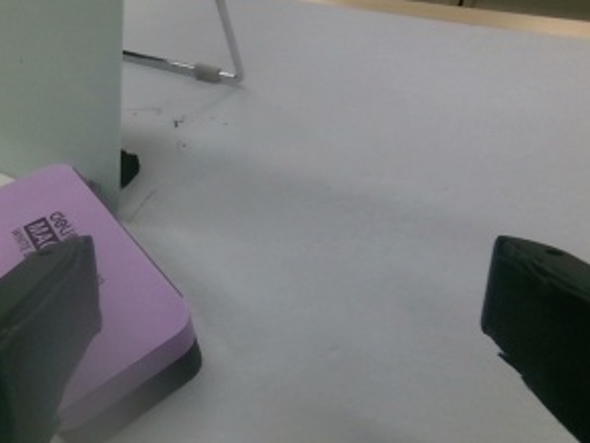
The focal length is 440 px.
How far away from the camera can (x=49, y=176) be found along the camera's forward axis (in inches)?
6.86

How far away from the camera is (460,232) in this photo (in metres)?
0.20

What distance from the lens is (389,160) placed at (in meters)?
0.23

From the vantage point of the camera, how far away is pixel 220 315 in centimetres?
16.2

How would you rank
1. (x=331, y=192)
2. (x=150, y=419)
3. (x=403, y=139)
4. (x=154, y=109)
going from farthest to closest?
1. (x=154, y=109)
2. (x=403, y=139)
3. (x=331, y=192)
4. (x=150, y=419)

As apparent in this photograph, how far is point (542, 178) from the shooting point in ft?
0.74

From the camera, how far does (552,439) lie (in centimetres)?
13.6

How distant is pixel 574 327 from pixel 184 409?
0.360 ft

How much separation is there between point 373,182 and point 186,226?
94mm

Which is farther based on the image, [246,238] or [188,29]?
[188,29]

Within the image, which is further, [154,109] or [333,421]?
[154,109]

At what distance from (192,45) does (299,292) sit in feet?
0.85

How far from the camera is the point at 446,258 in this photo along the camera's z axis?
0.19m

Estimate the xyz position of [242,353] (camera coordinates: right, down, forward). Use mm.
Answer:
(-19, 46, 151)

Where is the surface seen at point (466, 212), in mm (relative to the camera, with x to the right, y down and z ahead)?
(77, -4, 207)

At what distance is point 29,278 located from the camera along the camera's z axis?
0.07 m

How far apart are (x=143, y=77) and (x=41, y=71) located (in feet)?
0.41

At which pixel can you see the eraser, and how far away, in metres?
(137, 317), 0.128 metres
